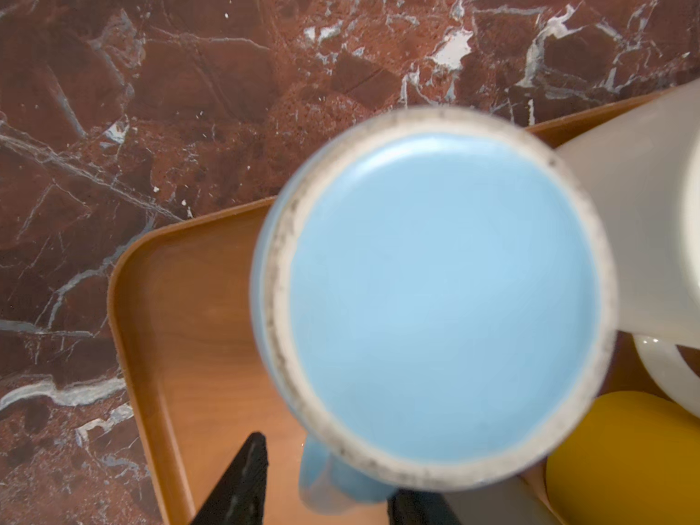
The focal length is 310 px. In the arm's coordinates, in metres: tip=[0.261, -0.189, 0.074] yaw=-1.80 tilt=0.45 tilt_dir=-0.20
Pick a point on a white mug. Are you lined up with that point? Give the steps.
White mug: pixel (670, 169)
Going straight down, the gripper lands at: (323, 375)
Offset right in the image ≈ 0.093 m
Offset up in the image ≈ 0.077 m
Image right, in the arm's axes = (cos(yaw), sin(yaw)) = (cos(-1.80), sin(-1.80)) = (-0.227, -0.974)
Image up, in the arm's axes = (-sin(yaw), cos(yaw)) = (0.974, -0.227)
Move = offset right * image right + offset up * image up = 0.093 * (-0.227, -0.974) + 0.077 * (0.974, -0.227) = (0.054, -0.108) m
Target = tip + move = (0.261, -0.189) + (0.054, -0.108) = (0.315, -0.297) m
Distance to move = sqrt(0.054^2 + (-0.108)^2) = 0.121 m
Lined up (within 0.02 m)? 0.121 >= 0.02, so no
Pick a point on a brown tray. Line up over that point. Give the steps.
Brown tray: pixel (205, 397)
Going straight down, the gripper lands at: (323, 375)
Offset right in the image ≈ -0.062 m
Offset up in the image ≈ -0.009 m
Image right, in the arm's axes = (cos(yaw), sin(yaw)) = (cos(-1.80), sin(-1.80)) = (-0.227, -0.974)
Image up, in the arm's axes = (-sin(yaw), cos(yaw)) = (0.974, -0.227)
Move = offset right * image right + offset up * image up = -0.062 * (-0.227, -0.974) + (-0.009) * (0.974, -0.227) = (0.005, 0.062) m
Target = tip + move = (0.261, -0.189) + (0.005, 0.062) = (0.266, -0.127) m
Distance to move = sqrt(0.005^2 + 0.062^2) = 0.062 m
Lined up already (within 0.02 m)? 0.062 >= 0.02, so no
